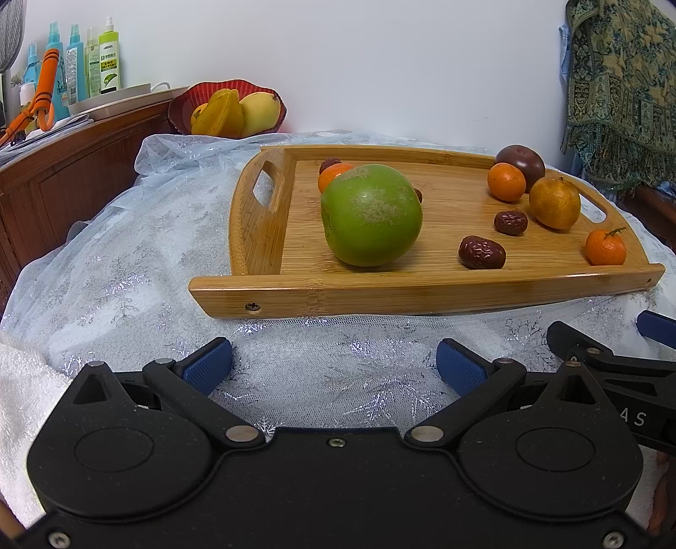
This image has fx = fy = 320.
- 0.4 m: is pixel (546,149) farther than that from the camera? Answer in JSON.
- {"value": true}
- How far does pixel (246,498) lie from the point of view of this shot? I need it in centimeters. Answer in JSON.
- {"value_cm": 4.2}
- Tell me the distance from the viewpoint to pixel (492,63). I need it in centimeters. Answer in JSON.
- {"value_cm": 54.4}
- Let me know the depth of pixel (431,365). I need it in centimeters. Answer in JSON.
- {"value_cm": 14.3}
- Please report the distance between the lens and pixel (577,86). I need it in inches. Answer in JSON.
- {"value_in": 19.8}
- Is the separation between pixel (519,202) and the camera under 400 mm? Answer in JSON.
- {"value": true}
